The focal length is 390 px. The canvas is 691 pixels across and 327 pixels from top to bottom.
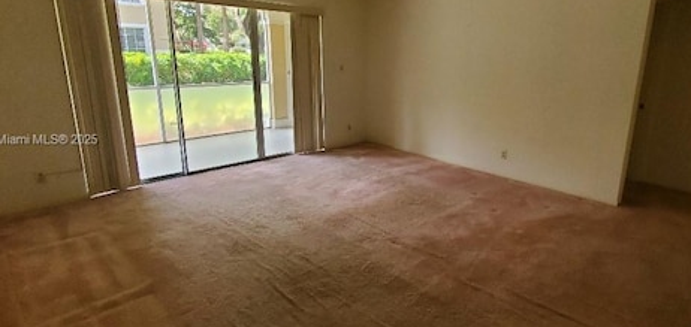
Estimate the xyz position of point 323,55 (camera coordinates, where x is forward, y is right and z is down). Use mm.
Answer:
(5574, -283, -1552)

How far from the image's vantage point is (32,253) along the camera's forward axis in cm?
315

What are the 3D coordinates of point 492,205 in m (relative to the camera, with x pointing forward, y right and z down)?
(3.72, 1.47, 0.41)

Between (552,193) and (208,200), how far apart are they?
3.57m

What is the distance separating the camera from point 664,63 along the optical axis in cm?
394

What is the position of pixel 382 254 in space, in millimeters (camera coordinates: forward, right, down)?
(2911, 288, 671)

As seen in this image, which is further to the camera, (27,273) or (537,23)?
(537,23)

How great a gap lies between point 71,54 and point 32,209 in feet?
4.72

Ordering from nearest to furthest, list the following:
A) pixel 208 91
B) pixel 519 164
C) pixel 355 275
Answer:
1. pixel 355 275
2. pixel 519 164
3. pixel 208 91

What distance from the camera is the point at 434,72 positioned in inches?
201

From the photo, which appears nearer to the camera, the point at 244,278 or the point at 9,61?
the point at 244,278

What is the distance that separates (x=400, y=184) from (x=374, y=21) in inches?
109

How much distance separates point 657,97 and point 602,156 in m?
1.30

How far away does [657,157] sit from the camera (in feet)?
13.7

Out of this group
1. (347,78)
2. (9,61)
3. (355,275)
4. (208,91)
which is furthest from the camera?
(208,91)

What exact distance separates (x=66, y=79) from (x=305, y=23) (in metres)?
2.68

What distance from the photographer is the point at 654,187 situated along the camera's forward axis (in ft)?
13.6

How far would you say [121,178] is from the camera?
4316mm

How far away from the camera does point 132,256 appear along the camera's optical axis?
3.04 m

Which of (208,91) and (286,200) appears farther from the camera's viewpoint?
(208,91)

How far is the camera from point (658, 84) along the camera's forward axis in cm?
402

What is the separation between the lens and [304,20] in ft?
17.2

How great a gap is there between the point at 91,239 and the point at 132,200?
2.64 ft
